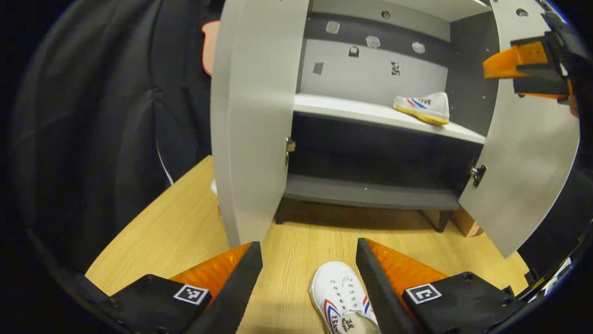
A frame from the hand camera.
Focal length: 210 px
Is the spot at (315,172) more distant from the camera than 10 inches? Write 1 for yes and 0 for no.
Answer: 1
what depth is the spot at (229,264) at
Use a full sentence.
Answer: The photo places the spot at (229,264) at a depth of 4.4 inches.
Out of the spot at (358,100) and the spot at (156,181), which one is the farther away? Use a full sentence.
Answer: Depth comparison of the spot at (358,100) and the spot at (156,181): the farther is the spot at (156,181).
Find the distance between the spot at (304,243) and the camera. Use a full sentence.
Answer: Relative to the camera, the spot at (304,243) sits at a depth of 17.1 inches.
